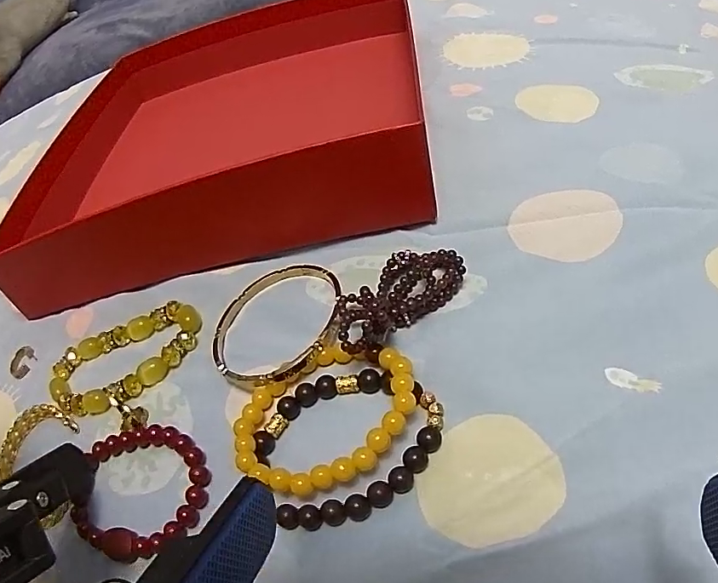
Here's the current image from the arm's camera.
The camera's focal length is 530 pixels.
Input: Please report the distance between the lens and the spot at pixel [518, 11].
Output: 378 mm
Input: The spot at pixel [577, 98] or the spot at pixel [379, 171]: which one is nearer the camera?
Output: the spot at pixel [379, 171]
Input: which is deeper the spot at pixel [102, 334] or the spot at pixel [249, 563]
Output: the spot at pixel [102, 334]
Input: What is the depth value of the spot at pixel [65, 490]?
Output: 166 mm
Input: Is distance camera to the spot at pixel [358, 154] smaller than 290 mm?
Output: yep
